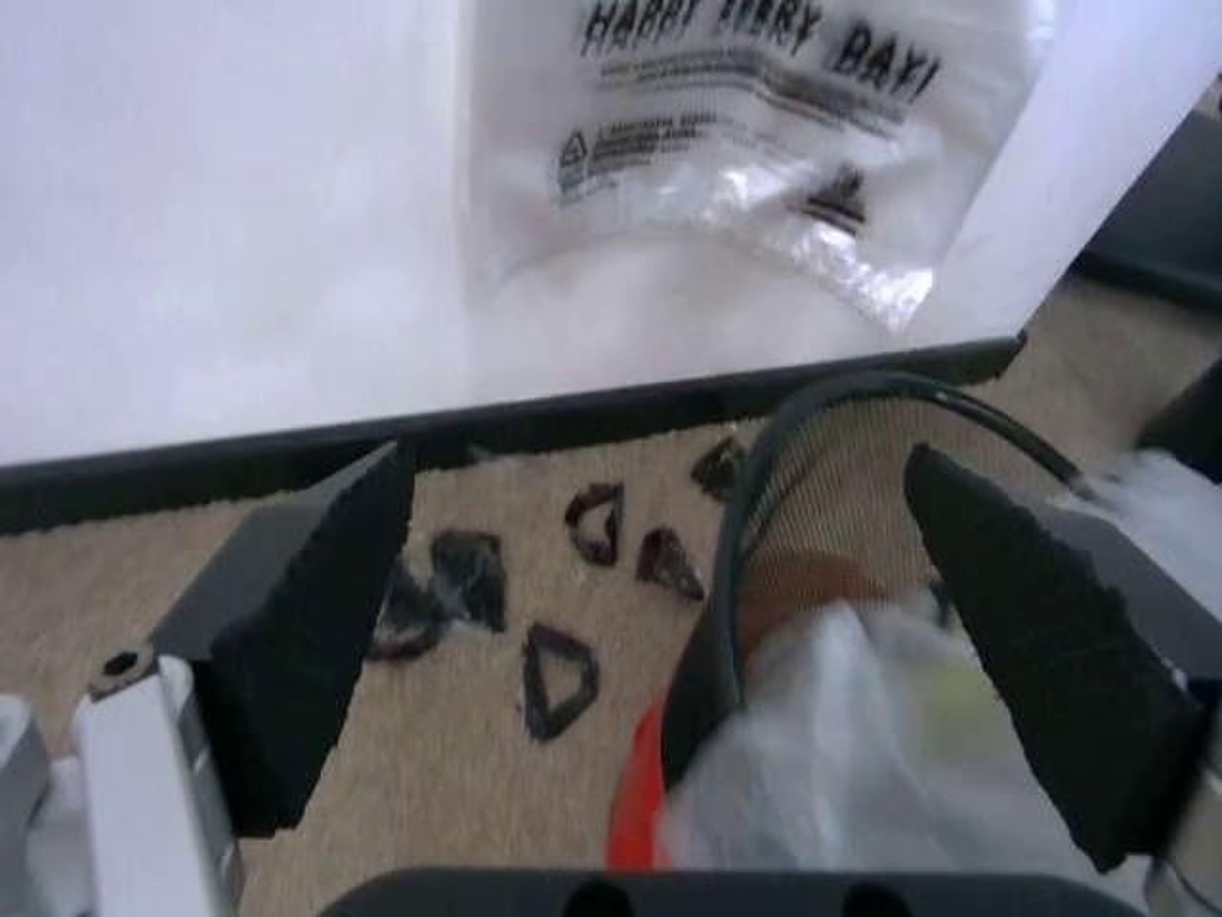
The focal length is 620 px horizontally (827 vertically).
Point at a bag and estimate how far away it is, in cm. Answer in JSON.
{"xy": [829, 132], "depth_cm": 37.7}
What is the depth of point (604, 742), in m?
0.457
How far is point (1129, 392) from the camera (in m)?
0.839
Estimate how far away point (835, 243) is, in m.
0.412
